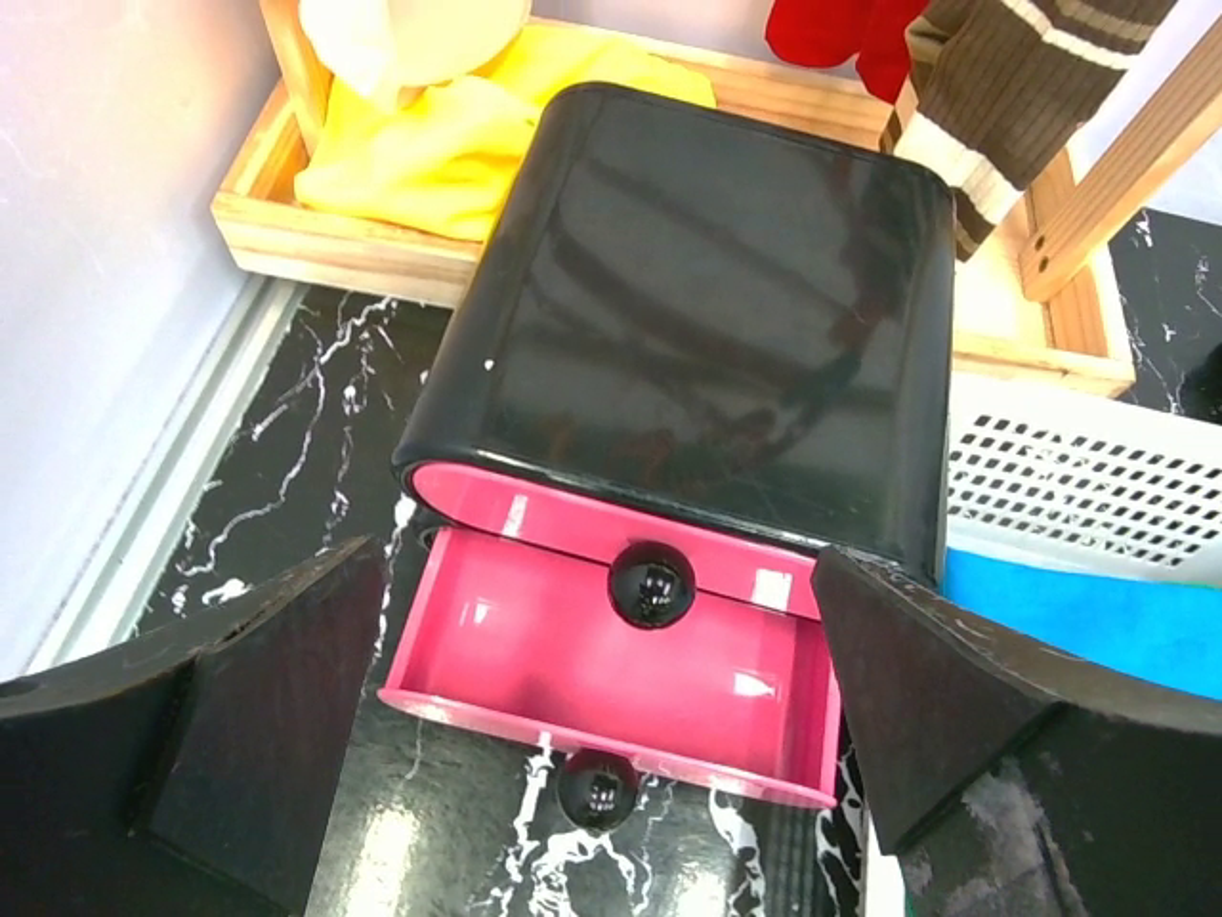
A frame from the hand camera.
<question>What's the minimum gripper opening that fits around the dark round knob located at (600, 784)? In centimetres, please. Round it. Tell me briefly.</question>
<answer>roughly 3 centimetres</answer>
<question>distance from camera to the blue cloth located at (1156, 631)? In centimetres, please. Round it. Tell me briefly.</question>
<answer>The blue cloth located at (1156, 631) sits about 33 centimetres away.</answer>
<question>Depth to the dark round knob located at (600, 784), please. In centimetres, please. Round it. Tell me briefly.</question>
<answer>Roughly 27 centimetres.</answer>
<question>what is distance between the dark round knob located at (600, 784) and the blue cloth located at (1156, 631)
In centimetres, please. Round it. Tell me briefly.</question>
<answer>Best guess: 26 centimetres.</answer>
